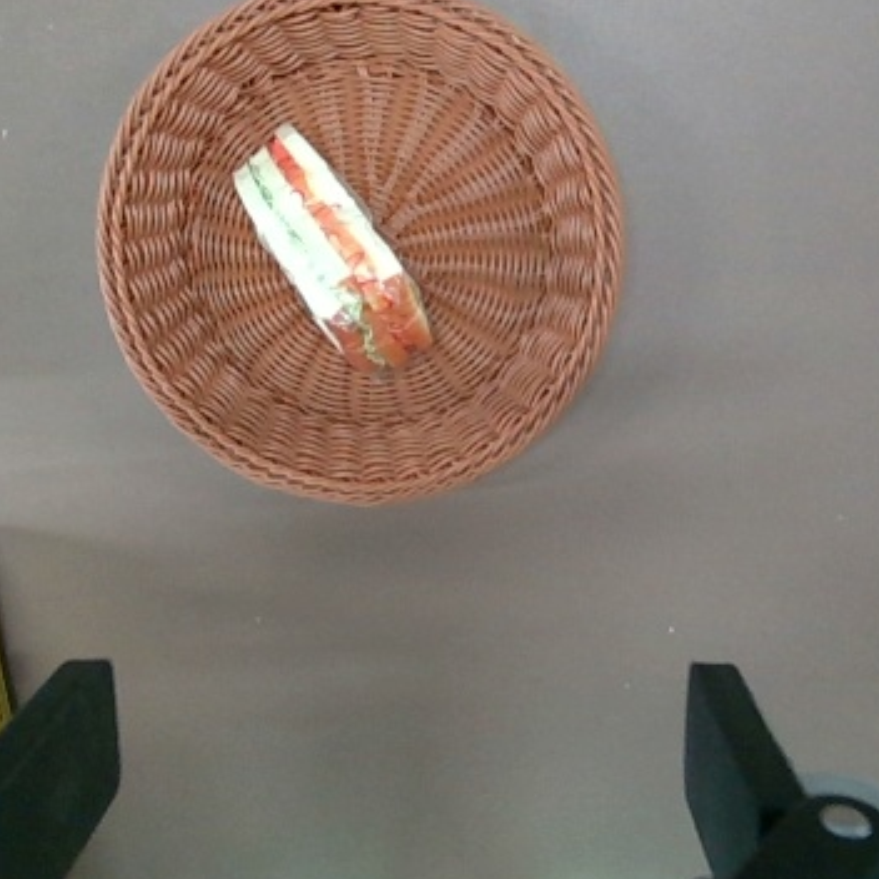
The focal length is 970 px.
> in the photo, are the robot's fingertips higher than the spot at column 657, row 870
yes
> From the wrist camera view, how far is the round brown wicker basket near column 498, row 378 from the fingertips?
0.430 m
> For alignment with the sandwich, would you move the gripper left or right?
left
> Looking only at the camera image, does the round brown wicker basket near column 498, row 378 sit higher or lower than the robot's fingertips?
higher
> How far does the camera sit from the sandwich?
0.481 m
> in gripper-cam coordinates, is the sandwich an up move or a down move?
up
